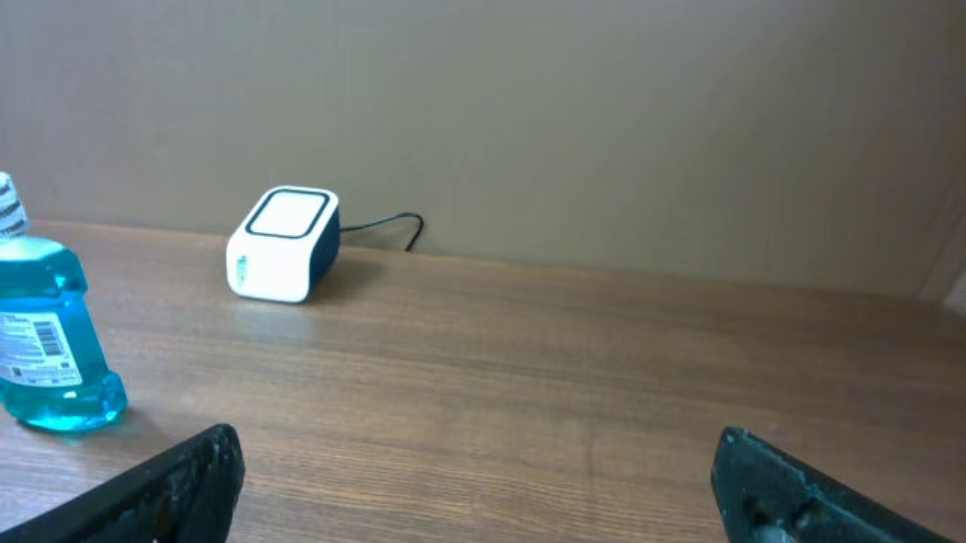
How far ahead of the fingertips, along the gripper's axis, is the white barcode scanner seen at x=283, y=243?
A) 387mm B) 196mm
A) 387mm
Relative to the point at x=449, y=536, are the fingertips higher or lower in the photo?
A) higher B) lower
A) higher
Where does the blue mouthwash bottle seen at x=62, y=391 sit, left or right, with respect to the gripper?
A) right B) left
B) left
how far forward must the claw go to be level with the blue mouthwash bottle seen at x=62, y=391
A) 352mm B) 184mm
B) 184mm
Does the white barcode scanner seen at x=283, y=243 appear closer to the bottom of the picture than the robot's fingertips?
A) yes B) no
B) no
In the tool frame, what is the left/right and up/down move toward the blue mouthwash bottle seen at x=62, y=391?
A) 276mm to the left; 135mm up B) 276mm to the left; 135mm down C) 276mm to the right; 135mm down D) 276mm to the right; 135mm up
B) 276mm to the left; 135mm down
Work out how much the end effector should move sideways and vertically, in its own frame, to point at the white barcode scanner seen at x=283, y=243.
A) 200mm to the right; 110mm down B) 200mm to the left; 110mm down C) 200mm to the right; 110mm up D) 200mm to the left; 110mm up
B) 200mm to the left; 110mm down
